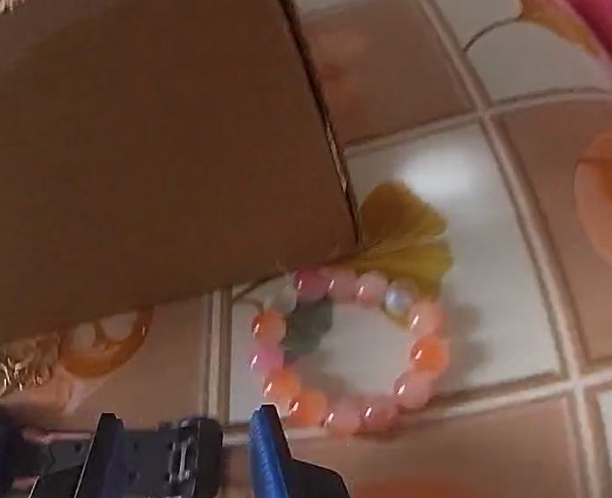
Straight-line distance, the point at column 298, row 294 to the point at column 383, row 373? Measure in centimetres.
about 3.5 cm
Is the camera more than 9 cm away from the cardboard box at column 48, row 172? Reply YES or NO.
YES
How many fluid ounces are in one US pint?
There are 16 US fluid ounces in one US pint.
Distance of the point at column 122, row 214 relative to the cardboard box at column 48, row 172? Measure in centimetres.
about 2.3 cm
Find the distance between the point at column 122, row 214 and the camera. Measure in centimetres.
about 13.2 cm
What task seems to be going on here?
The gripper seems to be reaching toward the beaded bracelet, perhaps to pick it up.
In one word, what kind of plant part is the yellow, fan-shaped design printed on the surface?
Leaf
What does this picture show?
A beaded bracelet in pinks and oranges lies beside a brown cardboard box on a tile-patterned surface, with dark and blue gripper parts at the bottom edge.
